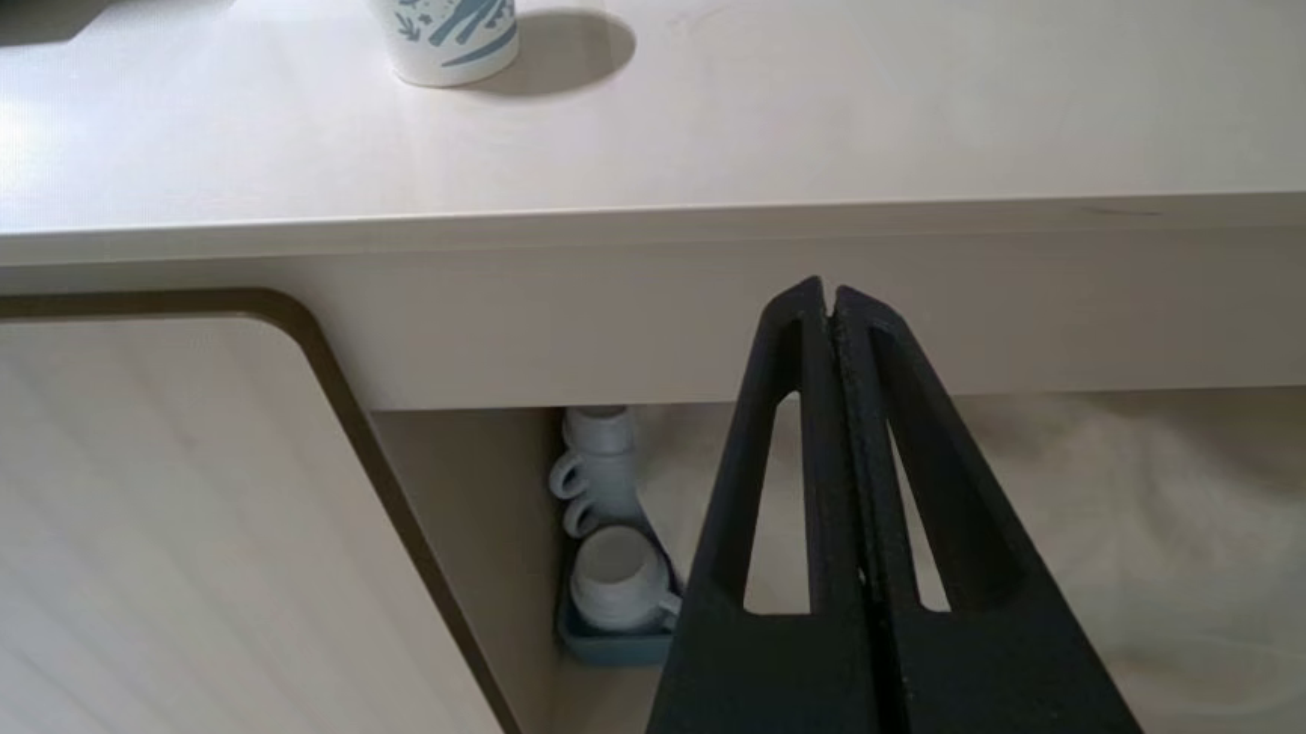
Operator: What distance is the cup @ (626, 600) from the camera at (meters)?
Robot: 0.702
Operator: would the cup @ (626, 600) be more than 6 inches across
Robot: No
